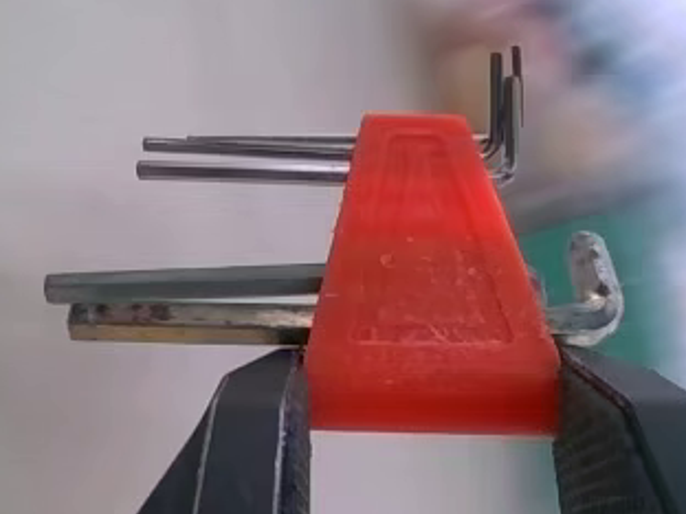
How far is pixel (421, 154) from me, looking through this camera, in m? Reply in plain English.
In camera coordinates, pixel (421, 154) has a depth of 0.131 meters.

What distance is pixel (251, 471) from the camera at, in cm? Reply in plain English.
From where the picture was taken, pixel (251, 471) is about 7.0 centimeters away.

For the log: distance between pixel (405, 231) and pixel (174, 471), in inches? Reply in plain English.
The vector from pixel (405, 231) to pixel (174, 471) has a length of 2.1 inches.

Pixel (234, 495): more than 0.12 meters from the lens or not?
no

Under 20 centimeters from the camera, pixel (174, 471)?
yes

